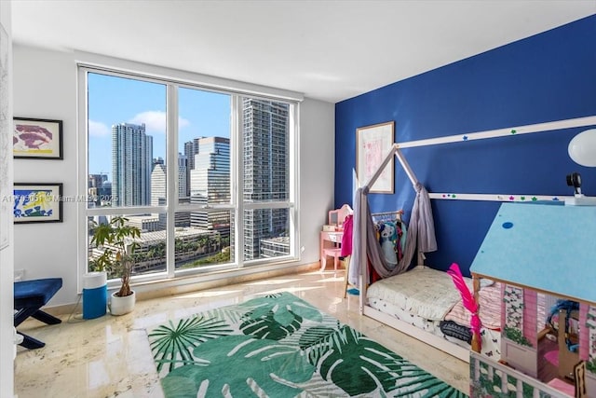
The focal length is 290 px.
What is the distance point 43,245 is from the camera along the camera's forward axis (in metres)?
3.00

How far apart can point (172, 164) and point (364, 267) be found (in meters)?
2.61

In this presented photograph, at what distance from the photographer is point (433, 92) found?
348cm

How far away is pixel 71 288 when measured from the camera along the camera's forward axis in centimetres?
313

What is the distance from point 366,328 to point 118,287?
2787 millimetres

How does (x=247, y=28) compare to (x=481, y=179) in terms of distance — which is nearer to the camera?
(x=247, y=28)

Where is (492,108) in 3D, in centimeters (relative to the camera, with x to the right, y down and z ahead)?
(197, -92, 297)

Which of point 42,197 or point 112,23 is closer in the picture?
point 112,23

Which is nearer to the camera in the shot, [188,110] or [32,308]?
[32,308]

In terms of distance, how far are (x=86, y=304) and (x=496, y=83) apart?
4692 millimetres

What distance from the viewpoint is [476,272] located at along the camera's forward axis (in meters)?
1.40

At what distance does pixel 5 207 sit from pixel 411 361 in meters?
2.72

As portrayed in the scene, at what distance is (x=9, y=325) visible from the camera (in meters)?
1.55

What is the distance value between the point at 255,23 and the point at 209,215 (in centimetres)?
244

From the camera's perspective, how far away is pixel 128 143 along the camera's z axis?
346 cm

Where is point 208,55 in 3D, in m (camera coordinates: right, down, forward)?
(-0.96, -1.53, 3.12)

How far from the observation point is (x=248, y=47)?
9.55 feet

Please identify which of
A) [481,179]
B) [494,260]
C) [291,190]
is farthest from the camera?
[291,190]

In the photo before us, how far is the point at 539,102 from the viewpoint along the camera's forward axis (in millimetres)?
2643

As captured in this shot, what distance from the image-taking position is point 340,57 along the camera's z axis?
315cm

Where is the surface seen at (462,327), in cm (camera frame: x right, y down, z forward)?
(125, 98, 222)

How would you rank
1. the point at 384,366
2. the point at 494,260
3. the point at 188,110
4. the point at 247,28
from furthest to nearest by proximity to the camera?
1. the point at 188,110
2. the point at 247,28
3. the point at 384,366
4. the point at 494,260

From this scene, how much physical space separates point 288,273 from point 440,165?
8.58ft
